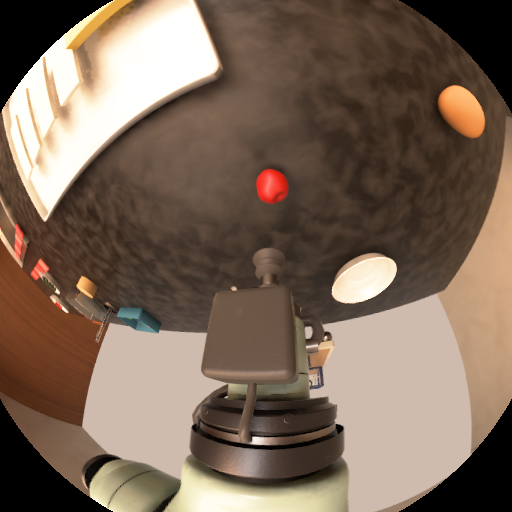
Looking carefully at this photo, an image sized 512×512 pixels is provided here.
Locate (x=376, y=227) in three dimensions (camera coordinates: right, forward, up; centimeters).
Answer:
(22.7, 27.7, 5.4)

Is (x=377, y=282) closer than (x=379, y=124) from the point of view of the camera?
No

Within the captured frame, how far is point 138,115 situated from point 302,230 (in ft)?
1.010

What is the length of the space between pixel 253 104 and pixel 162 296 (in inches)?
20.69

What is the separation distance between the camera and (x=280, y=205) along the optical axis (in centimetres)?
26.4

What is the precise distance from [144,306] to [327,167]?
2.257ft

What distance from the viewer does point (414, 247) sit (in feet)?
0.987

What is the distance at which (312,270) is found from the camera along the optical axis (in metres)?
0.365

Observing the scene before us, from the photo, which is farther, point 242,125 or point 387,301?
point 387,301

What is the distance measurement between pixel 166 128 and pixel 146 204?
0.461ft

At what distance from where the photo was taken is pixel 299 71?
0.407ft

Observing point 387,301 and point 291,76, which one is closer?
point 291,76

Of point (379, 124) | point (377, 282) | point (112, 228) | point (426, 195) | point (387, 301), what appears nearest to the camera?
point (379, 124)

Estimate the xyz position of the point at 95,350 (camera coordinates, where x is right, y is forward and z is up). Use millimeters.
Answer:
(-3398, 2241, -2001)

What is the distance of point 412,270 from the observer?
1.169 ft

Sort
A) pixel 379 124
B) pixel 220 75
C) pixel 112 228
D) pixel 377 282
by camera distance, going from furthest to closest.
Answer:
1. pixel 377 282
2. pixel 112 228
3. pixel 379 124
4. pixel 220 75

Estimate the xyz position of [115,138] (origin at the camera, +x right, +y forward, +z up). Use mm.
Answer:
(-215, 166, 180)

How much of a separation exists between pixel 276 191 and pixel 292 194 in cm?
5.3

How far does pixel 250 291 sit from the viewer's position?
67 millimetres

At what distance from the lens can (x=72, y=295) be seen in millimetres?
482

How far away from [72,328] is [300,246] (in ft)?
13.858

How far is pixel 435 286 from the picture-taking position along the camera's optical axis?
1.362ft

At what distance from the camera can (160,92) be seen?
135mm
